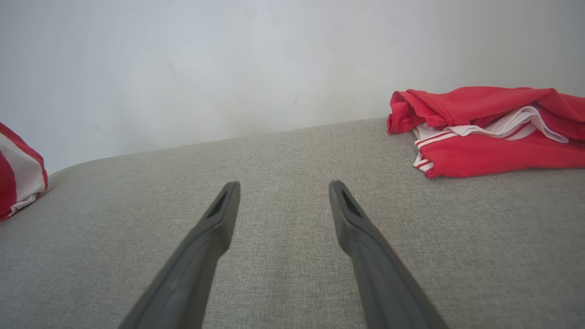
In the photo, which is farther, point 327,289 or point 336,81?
point 336,81

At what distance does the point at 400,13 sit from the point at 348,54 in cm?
10.6

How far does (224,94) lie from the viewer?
0.502 metres

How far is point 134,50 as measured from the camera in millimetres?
473

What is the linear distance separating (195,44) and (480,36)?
53.8cm

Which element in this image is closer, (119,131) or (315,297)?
(315,297)

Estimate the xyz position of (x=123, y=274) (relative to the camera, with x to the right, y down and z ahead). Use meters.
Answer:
(-0.141, 0.078, 0.182)

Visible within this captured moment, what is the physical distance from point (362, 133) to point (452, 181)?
0.440 ft

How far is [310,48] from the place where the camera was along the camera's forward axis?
1.406 feet

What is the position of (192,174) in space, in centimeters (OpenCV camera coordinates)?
(-13.3, -1.0, 29.5)

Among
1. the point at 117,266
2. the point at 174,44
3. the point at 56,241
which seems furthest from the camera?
the point at 174,44

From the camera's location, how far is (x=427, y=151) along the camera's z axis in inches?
8.34

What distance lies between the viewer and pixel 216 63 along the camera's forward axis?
1.531ft

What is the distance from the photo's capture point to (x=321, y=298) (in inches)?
5.44

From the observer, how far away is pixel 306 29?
413 mm

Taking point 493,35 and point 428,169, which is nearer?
point 428,169

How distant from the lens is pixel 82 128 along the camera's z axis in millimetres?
604

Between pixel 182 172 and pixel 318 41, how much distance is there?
34.3 centimetres

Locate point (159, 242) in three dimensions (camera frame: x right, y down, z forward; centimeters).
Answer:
(-12.2, 5.6, 20.3)

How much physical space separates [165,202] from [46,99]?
65.4 cm

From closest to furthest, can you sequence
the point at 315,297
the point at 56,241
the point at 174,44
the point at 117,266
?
the point at 315,297 → the point at 117,266 → the point at 56,241 → the point at 174,44

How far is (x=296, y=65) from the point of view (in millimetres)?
450

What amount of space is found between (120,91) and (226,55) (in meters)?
0.295
